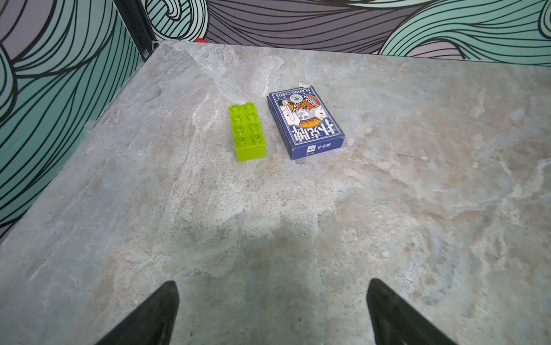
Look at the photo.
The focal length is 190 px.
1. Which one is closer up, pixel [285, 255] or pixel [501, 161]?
Looks like pixel [285, 255].
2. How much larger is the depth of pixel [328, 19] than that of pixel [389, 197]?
It's 14.2 centimeters deeper.
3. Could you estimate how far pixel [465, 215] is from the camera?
I'd estimate 18.1 centimeters.
